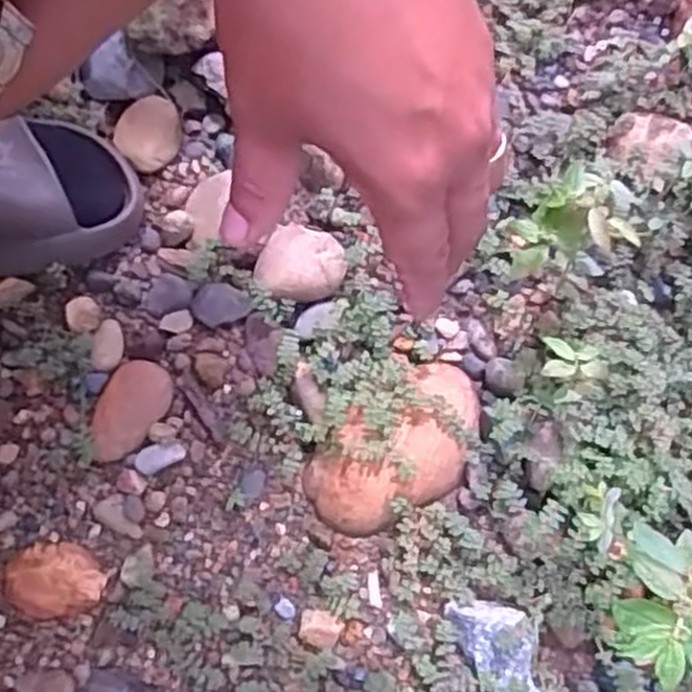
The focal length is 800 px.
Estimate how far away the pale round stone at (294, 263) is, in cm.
56.0
